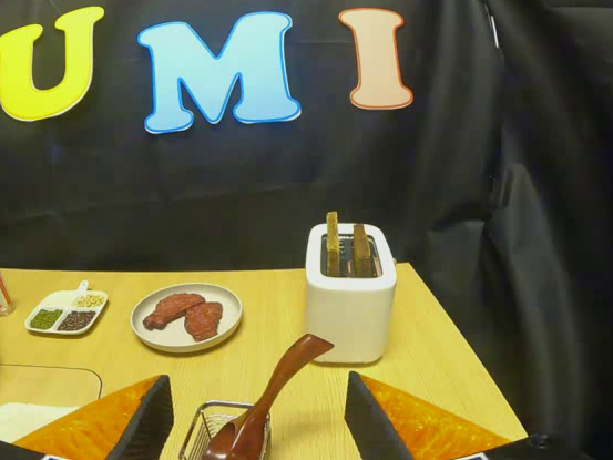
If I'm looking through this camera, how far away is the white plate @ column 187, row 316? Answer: 22.4in
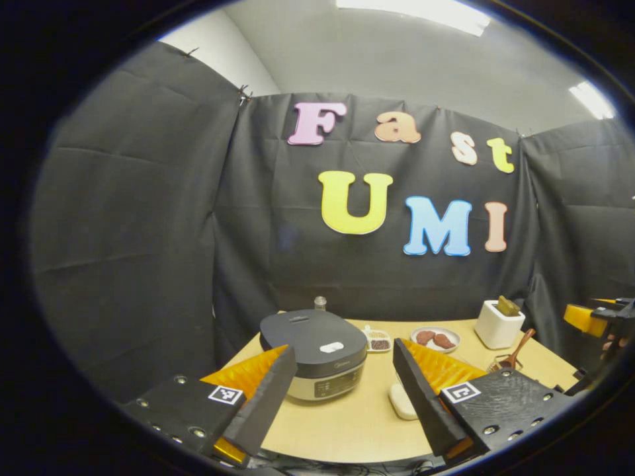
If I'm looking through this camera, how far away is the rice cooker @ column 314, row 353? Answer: 15.1in
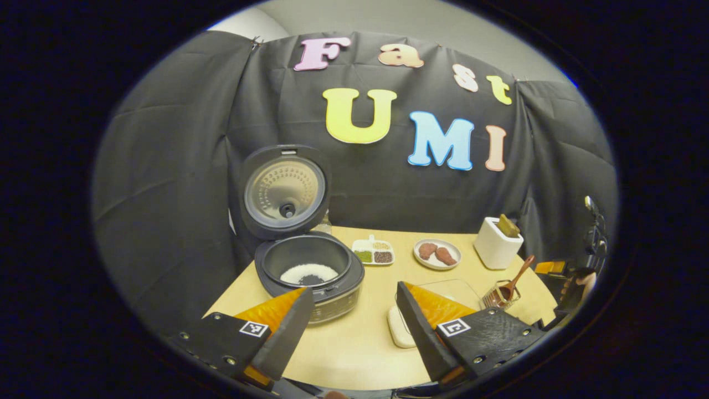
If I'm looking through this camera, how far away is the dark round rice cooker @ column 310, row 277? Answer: 17.4in
